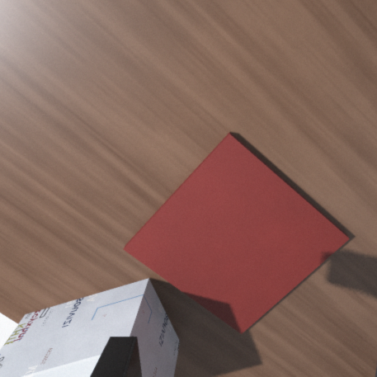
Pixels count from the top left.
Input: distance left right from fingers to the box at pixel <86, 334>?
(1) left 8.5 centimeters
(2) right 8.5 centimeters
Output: (1)
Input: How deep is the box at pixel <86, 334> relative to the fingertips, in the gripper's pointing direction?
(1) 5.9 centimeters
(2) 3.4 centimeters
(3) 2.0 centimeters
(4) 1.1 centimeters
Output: (1)
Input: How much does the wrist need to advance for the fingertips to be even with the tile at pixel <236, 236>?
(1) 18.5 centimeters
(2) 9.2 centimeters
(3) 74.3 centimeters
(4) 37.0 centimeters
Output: (2)
